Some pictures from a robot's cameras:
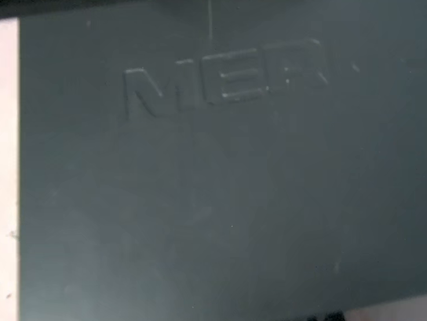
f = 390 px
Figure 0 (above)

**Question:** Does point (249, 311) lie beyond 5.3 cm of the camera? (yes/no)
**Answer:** Yes

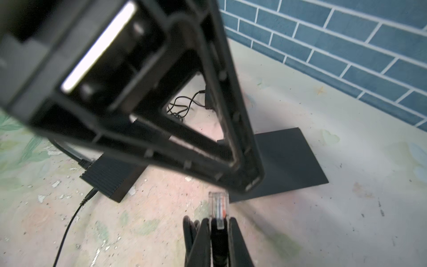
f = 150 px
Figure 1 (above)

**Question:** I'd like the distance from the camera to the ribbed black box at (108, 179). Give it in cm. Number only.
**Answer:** 23.1

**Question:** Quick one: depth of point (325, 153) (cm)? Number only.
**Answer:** 28.9

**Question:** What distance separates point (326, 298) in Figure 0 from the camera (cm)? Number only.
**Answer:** 8.1

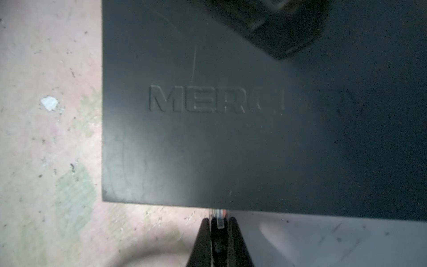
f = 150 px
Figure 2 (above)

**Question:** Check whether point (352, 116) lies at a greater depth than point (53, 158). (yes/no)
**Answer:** No

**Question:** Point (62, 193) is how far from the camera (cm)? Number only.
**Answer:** 10.6

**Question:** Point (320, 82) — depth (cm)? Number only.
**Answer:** 6.6

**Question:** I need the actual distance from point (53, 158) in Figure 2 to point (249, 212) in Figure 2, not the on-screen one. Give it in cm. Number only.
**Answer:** 14.0

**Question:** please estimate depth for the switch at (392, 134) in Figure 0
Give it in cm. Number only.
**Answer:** 8.3

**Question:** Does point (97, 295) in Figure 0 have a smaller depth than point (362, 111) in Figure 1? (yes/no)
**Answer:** Yes

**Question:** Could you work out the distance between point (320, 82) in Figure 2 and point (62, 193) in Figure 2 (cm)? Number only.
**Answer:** 17.0

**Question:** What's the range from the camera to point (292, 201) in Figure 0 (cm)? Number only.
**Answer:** 8.6

